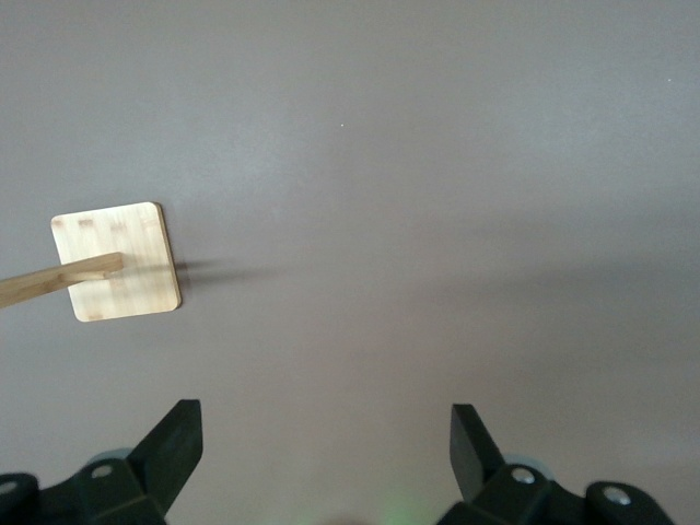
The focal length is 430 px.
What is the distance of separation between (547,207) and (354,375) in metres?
0.367

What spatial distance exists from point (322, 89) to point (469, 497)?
541 mm

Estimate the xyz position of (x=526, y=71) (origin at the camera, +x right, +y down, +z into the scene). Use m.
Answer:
(0.227, -0.257, 0.552)

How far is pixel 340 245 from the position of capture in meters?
0.603

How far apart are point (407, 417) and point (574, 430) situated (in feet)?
0.844

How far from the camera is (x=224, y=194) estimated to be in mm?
595

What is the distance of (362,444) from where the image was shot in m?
0.661

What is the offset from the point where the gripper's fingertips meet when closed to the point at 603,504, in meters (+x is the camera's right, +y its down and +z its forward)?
(0.066, -0.009, -0.071)

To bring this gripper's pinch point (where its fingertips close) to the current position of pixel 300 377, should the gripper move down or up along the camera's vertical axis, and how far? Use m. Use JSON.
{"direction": "down", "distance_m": 0.106}

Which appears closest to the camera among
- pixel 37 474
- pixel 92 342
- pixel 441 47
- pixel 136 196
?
pixel 441 47

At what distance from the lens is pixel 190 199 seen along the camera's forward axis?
0.598m

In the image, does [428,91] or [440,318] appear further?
[440,318]

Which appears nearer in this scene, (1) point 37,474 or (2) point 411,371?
(2) point 411,371

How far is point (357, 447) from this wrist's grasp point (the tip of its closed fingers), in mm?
546

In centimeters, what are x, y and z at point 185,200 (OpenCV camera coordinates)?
(-23.8, -9.4, 59.9)

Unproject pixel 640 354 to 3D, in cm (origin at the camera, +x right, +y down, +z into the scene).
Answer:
(42.3, 12.9, 61.9)

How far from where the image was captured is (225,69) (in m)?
0.564

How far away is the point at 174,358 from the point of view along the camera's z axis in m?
0.644

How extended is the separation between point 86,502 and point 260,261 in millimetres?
525

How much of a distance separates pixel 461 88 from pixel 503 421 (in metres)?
0.490

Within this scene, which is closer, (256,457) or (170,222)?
(170,222)

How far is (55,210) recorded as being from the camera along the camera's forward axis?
607 millimetres

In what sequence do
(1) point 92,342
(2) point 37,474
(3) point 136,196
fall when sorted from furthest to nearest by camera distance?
(2) point 37,474
(1) point 92,342
(3) point 136,196

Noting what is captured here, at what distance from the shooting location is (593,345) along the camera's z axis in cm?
61.8

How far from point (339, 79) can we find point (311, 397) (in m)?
0.461

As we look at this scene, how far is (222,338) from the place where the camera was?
636 mm

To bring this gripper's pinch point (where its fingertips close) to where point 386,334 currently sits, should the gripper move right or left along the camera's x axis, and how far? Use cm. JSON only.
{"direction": "right", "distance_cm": 5.9}
